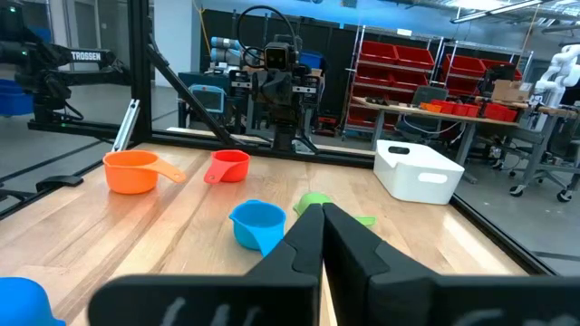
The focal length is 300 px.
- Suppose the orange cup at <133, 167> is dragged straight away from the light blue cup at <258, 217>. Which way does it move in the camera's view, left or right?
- left
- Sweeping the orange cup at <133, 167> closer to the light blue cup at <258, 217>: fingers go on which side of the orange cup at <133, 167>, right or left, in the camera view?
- left
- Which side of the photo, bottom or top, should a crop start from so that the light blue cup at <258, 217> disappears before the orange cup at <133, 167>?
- bottom
